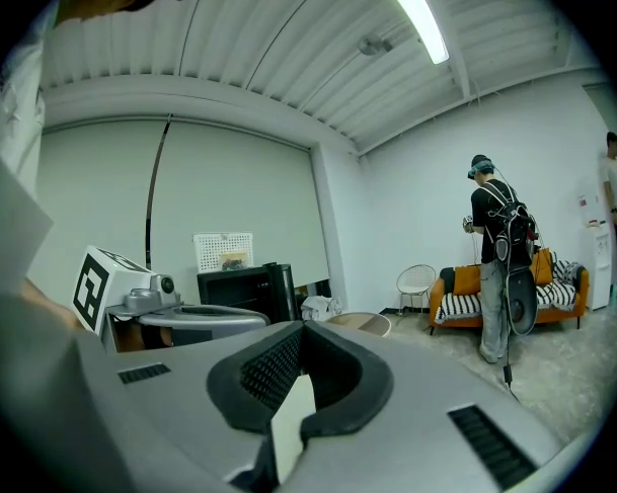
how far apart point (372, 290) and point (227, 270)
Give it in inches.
I'd say 76.9 inches.
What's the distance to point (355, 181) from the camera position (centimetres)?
I'd say 225.3 centimetres.
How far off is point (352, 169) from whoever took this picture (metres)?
It's roughly 2.279 metres from the lens.
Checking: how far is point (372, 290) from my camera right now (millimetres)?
About 2052 millimetres.
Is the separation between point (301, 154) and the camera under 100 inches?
Yes
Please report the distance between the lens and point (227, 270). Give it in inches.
Roughly 26.9 inches from the viewpoint.
